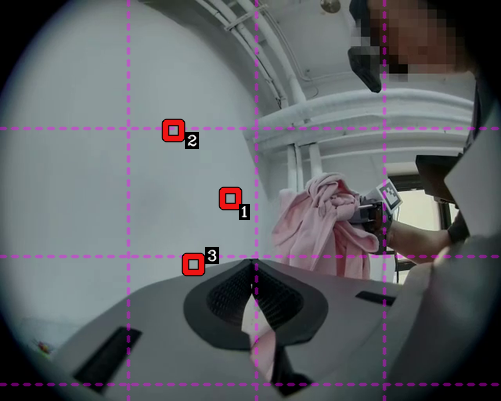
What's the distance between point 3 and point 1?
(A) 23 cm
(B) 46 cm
(B) 46 cm
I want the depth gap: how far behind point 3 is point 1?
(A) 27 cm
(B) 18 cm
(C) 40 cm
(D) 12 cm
(A) 27 cm
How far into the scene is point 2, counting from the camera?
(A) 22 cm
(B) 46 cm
(B) 46 cm
